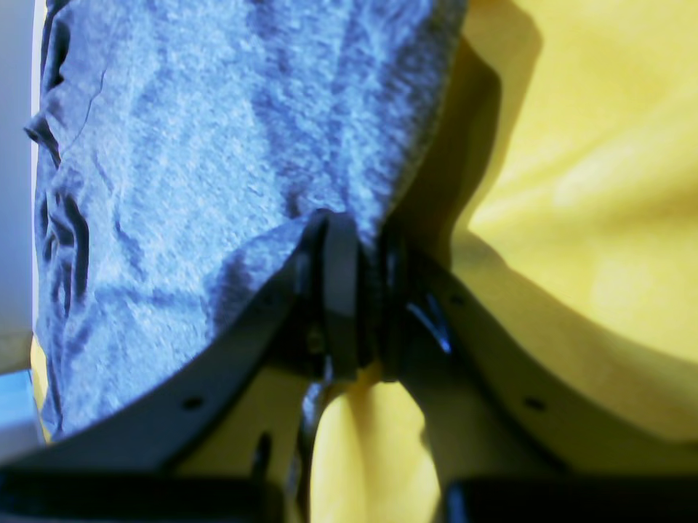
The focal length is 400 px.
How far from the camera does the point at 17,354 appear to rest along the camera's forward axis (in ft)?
2.793

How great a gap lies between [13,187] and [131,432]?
0.824m

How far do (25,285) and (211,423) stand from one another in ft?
3.026

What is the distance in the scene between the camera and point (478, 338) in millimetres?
72

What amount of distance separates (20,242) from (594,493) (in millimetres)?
915

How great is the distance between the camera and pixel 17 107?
635mm

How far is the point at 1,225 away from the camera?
2.324ft

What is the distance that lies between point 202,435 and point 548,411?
4.8cm

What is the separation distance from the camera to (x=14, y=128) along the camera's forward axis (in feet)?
2.120

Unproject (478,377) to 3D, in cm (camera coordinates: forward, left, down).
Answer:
(6.3, -2.1, 1.9)

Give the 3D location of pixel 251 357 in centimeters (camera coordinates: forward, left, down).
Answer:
(7.0, 1.6, 1.7)

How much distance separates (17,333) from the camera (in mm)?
824

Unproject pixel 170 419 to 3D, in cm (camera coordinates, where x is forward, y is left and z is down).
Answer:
(5.7, 2.4, 2.2)

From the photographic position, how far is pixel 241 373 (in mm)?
67

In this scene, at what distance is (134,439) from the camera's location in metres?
0.053

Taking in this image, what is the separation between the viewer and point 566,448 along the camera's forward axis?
1.90 inches
